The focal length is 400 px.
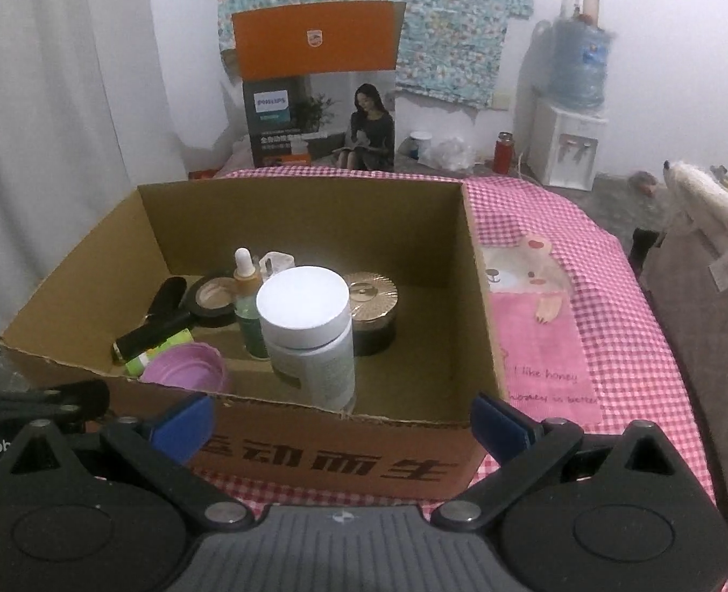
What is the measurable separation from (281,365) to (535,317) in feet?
0.824

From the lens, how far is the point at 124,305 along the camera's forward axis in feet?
1.100

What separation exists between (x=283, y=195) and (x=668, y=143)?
200.4 centimetres

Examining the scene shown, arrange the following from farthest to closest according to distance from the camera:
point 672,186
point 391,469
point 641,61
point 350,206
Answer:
point 641,61, point 672,186, point 350,206, point 391,469

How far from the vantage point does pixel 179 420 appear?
0.094 meters

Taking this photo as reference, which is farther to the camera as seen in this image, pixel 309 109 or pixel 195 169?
pixel 195 169

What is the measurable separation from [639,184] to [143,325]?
2.009 metres

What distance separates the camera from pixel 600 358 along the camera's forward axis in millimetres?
318

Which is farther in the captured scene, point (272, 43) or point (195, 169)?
point (195, 169)

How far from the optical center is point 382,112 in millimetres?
1050

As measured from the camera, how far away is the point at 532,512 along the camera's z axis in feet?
0.174

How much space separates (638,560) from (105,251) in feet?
1.269

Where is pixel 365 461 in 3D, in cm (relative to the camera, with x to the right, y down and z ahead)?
(0.1, 8.7, 19.9)

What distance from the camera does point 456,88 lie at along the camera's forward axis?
1477 mm

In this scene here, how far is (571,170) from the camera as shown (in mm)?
1452

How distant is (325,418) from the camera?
0.554 ft

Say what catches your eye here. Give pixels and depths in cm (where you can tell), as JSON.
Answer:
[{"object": "gold-lidded jar", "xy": [371, 304], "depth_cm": 30.8}, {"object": "green dropper bottle", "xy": [247, 304]}, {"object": "water dispenser", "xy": [569, 117]}, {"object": "white-capped jar", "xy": [306, 331], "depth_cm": 20.6}, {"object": "pink checked cloth", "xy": [589, 256], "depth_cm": 42.1}, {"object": "purple bowl", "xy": [185, 369], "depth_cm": 30.7}]

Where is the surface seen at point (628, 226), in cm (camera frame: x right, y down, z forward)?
(104.2, -27.0, 130.6)
